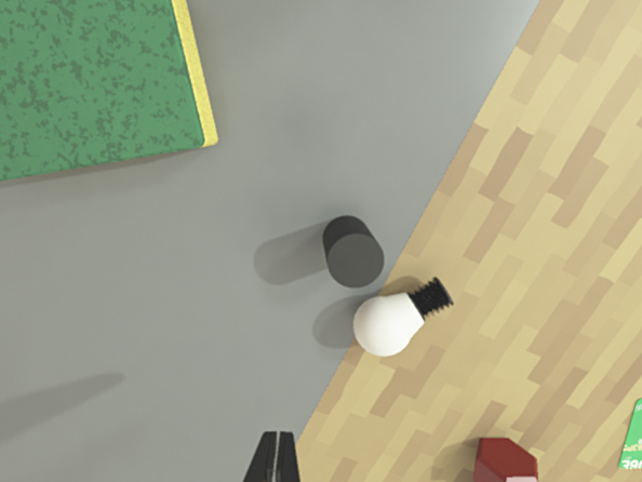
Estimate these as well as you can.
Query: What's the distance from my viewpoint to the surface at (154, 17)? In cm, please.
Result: 13.2 centimeters
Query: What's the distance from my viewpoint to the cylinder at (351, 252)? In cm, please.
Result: 15.6 centimeters
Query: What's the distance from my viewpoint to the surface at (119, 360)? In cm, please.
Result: 20.3 centimeters
